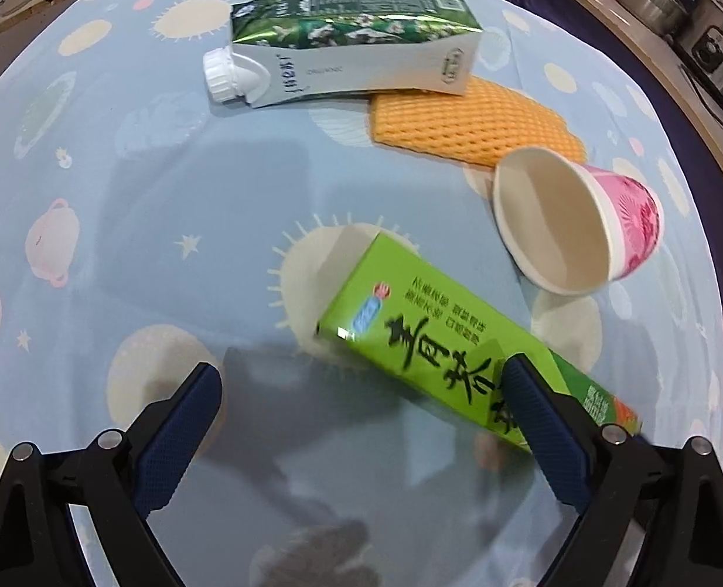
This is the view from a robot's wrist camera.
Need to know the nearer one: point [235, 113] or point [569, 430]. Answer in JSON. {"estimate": "point [569, 430]"}
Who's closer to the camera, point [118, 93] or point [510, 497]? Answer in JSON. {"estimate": "point [510, 497]"}
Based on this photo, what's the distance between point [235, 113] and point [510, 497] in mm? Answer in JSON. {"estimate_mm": 223}
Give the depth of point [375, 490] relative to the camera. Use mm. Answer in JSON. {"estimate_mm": 120}
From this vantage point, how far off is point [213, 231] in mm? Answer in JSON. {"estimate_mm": 138}
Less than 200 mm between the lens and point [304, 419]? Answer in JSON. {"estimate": true}
